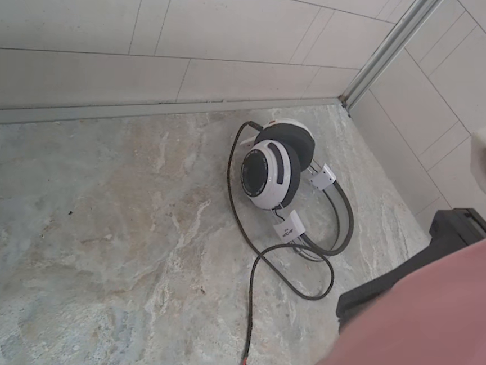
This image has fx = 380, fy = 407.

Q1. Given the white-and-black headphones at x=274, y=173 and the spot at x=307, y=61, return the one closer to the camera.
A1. the white-and-black headphones at x=274, y=173

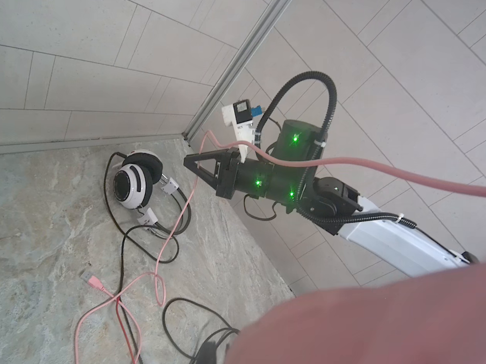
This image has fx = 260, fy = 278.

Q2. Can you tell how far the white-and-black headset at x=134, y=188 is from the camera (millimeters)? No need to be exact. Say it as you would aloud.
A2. five hundred fifty-three millimetres

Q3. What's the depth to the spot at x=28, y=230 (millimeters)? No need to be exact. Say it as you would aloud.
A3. four hundred twenty-nine millimetres

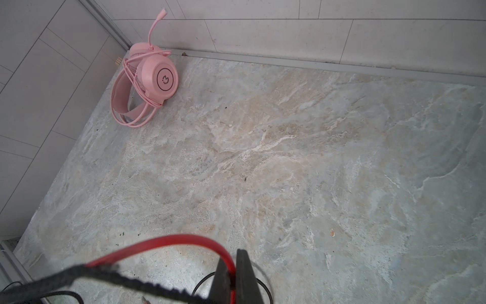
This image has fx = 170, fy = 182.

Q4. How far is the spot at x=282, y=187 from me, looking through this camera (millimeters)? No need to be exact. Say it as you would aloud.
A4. three hundred thirty-one millimetres

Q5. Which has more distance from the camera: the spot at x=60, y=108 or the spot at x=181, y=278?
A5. the spot at x=60, y=108

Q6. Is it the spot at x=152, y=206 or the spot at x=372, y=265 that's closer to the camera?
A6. the spot at x=372, y=265

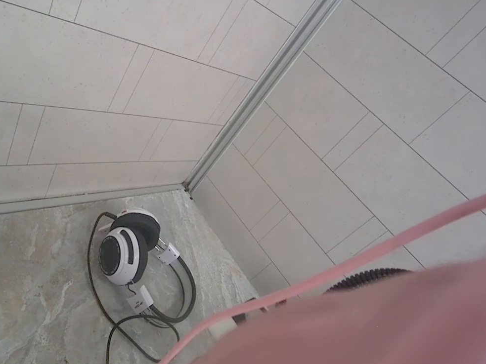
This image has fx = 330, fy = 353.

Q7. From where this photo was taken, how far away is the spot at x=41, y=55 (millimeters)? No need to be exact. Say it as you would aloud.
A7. four hundred twenty-four millimetres

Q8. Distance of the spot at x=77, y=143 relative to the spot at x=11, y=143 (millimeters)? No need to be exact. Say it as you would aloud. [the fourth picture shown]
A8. one hundred twenty-three millimetres

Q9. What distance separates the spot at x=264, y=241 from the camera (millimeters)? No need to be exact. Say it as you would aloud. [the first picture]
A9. five hundred seventy-three millimetres

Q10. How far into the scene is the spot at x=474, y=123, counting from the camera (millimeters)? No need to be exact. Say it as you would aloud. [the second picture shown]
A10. six hundred forty-one millimetres

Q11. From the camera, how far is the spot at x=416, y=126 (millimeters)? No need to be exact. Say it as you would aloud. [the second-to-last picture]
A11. two hundred ninety-five millimetres

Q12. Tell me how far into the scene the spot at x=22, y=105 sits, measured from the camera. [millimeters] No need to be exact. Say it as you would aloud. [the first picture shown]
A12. five hundred forty-eight millimetres

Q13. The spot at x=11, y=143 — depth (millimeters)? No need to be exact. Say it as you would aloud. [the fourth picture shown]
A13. four hundred seventy-nine millimetres

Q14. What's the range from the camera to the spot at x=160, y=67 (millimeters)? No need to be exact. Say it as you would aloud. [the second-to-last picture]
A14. four hundred seventeen millimetres

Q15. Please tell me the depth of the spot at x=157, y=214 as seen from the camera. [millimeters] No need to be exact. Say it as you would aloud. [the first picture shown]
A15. five hundred twenty-five millimetres

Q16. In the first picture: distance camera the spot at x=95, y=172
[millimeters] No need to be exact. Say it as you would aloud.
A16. five hundred twenty-two millimetres

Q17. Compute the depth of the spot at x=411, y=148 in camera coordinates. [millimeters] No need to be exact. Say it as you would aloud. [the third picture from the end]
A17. seven hundred millimetres

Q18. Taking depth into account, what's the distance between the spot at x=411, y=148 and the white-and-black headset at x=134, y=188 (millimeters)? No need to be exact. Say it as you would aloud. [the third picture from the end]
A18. six hundred seventy-six millimetres

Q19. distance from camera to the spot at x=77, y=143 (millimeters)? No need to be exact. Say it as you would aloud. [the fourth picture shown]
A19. five hundred eighty-four millimetres

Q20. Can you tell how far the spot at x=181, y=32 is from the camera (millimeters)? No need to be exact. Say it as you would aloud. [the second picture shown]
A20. six hundred thirty-five millimetres

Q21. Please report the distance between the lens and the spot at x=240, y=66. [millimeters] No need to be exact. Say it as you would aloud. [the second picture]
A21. eight hundred sixty-three millimetres

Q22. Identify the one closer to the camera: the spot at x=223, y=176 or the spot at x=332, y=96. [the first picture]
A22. the spot at x=223, y=176

